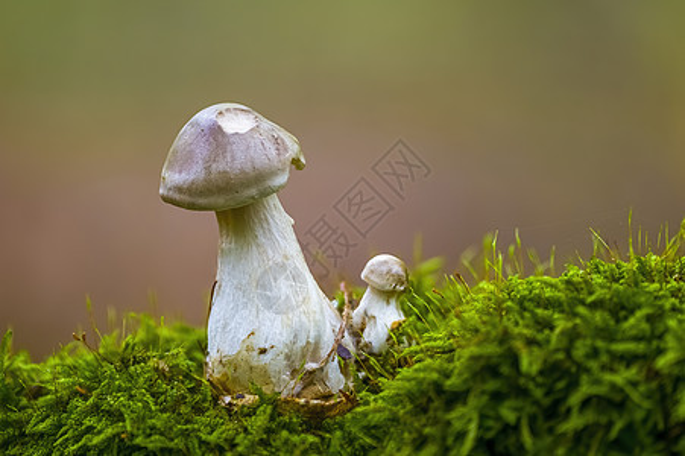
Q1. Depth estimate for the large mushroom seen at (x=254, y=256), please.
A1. about 8.7 inches

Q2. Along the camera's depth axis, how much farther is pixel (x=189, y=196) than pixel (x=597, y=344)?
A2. about 1.6 inches

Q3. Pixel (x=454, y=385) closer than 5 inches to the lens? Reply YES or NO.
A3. NO

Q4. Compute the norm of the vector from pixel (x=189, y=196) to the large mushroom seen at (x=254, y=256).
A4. about 1.1 inches

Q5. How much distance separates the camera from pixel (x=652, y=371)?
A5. about 6.2 inches

